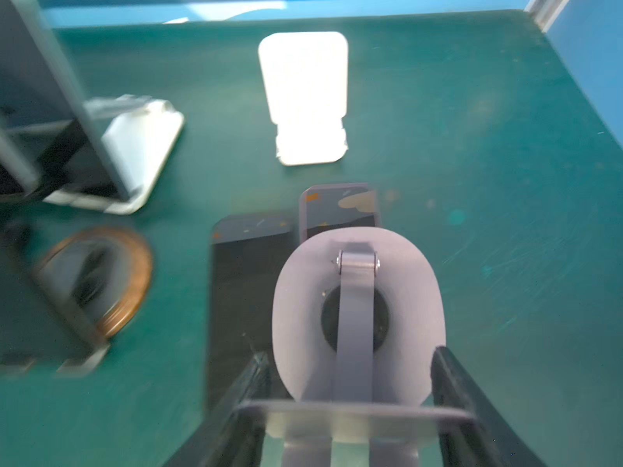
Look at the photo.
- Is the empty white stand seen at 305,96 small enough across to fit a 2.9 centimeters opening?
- No.
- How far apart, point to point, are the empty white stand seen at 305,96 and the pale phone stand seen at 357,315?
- 19 centimeters.
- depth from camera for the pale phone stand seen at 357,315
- 12 centimeters.
